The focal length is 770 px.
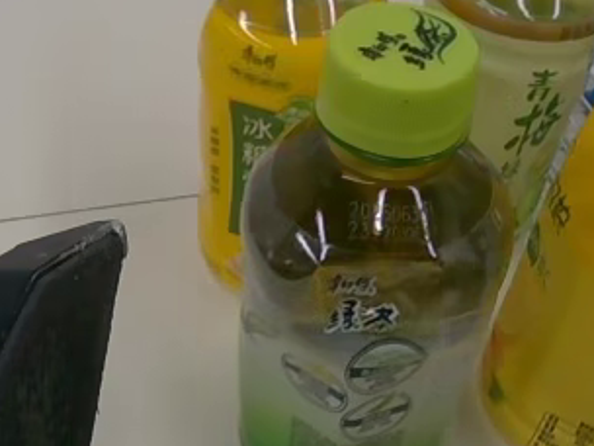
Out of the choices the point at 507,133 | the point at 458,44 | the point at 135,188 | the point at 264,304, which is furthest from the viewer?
the point at 135,188

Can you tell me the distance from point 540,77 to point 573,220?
0.062 meters

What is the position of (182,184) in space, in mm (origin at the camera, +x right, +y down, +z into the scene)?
(-48, -17, 328)

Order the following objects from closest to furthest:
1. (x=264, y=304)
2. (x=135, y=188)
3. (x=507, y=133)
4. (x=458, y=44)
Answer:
(x=458, y=44) < (x=264, y=304) < (x=507, y=133) < (x=135, y=188)

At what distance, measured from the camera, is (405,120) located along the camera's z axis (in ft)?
0.459

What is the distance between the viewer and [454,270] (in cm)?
16.2

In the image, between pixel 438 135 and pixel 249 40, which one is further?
pixel 249 40

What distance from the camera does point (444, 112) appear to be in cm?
14.0

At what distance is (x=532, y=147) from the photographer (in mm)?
259

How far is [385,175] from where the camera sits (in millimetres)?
152

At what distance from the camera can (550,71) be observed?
0.765 ft

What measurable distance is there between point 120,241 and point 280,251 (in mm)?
64

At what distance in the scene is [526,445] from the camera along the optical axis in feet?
0.807

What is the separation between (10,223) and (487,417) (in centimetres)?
19.6

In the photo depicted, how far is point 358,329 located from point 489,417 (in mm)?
113

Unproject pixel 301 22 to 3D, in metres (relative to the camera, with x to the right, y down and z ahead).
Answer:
(0.001, -0.055, 0.207)

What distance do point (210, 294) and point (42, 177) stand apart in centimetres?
9.6

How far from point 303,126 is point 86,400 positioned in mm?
94

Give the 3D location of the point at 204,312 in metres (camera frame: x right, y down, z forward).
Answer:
(-0.034, 0.032, 0.286)

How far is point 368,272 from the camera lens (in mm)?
160

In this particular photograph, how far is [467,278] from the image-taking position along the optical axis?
0.540 ft

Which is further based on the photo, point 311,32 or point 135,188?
point 135,188

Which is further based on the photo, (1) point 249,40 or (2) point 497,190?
(1) point 249,40
